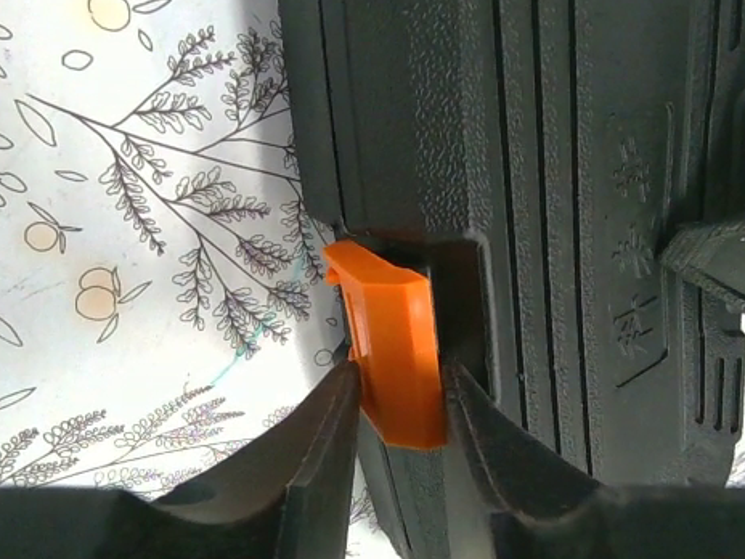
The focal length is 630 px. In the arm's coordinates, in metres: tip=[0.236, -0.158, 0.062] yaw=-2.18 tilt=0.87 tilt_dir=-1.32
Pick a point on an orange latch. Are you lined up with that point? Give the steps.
Orange latch: at (389, 309)
Where the gripper would land if it went straight down: (296, 320)
Gap right in the picture ≈ -0.011 m (as if seen from straight overhead; perspective puts the point's pixel right of the landing spot)
Gap up in the picture ≈ 0.021 m
Picture right, in the arm's axes = (cos(yaw), sin(yaw)) = (cos(-2.18), sin(-2.18)) = (-0.572, -0.820)
Picture up, in the arm's axes = (-sin(yaw), cos(yaw)) = (0.820, -0.572)
Move = gap right · picture right + gap up · picture up = -0.011 · (-0.572, -0.820) + 0.021 · (0.820, -0.572) = (0.024, -0.003) m
New position = tip + move = (0.236, -0.158) + (0.024, -0.003) = (0.260, -0.161) m
Length of the move = √(0.024² + (-0.003)²) = 0.024 m
Lined up (within 0.02 m)? 0.024 ≥ 0.02, so no
